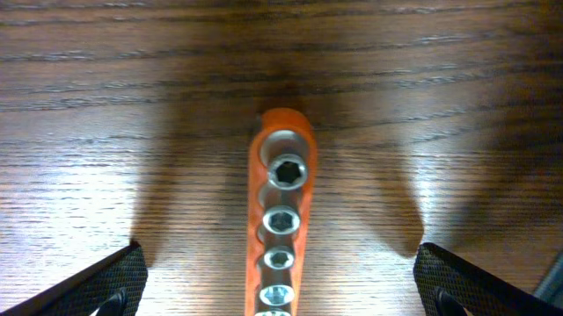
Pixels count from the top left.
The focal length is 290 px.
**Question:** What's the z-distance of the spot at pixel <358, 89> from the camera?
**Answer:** 7.1 cm

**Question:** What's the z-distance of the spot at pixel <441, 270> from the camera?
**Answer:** 8.0 cm

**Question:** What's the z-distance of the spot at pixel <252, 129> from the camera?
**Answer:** 7.5 cm

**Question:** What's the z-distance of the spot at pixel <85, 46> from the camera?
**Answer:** 6.5 cm

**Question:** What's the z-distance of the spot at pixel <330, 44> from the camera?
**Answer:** 6.6 cm

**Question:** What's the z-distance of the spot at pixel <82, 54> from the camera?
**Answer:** 6.6 cm

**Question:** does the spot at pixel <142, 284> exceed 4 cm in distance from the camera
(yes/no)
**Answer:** yes

